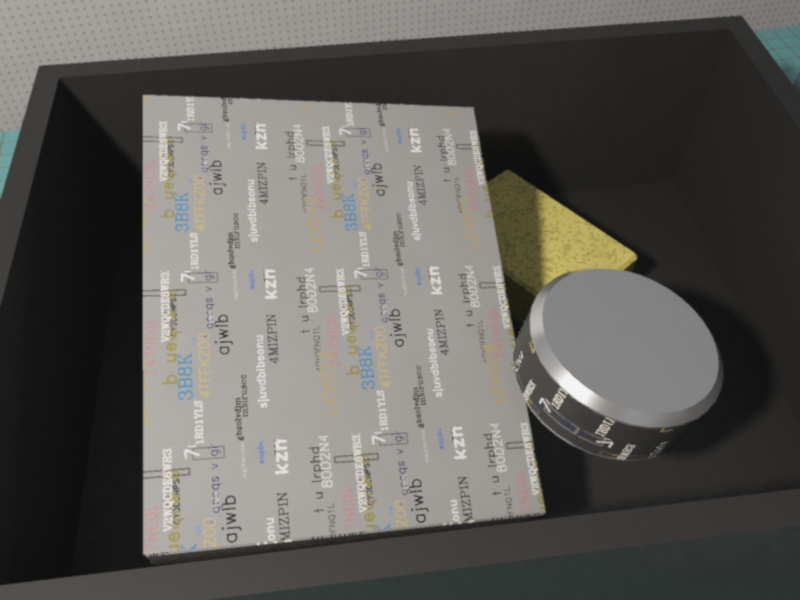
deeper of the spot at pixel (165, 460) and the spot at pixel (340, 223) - The spot at pixel (340, 223)
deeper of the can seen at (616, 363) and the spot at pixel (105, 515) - The spot at pixel (105, 515)
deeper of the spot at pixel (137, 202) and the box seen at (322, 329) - The spot at pixel (137, 202)
